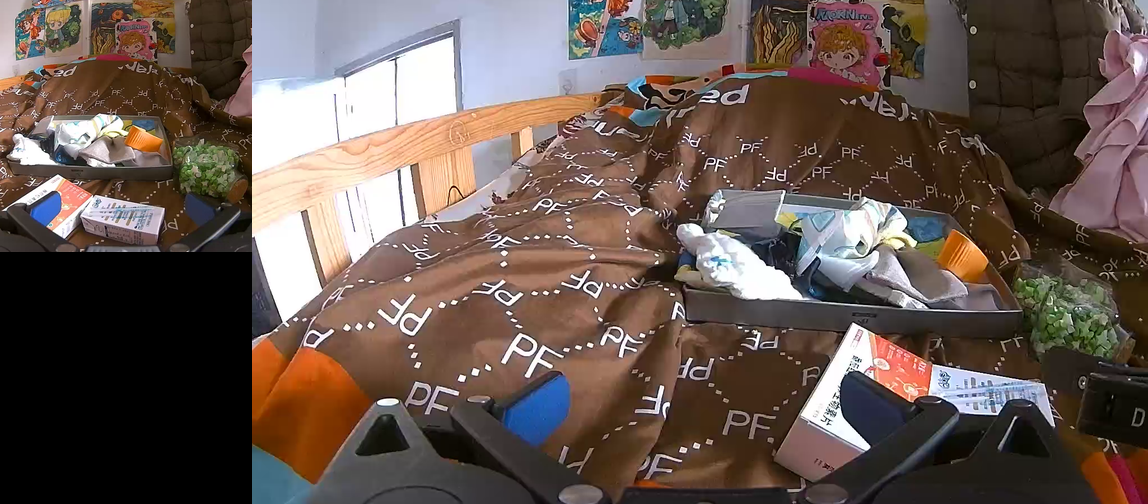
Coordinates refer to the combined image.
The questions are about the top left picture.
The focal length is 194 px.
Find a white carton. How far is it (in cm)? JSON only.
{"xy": [123, 219], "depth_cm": 25.9}
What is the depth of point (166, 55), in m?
1.101
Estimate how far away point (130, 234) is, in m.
0.247
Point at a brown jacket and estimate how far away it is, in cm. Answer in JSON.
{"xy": [223, 27], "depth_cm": 63.5}
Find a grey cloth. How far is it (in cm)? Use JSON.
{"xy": [106, 151], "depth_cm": 40.6}
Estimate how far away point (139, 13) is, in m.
1.003
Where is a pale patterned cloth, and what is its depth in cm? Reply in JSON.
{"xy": [84, 132], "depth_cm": 42.5}
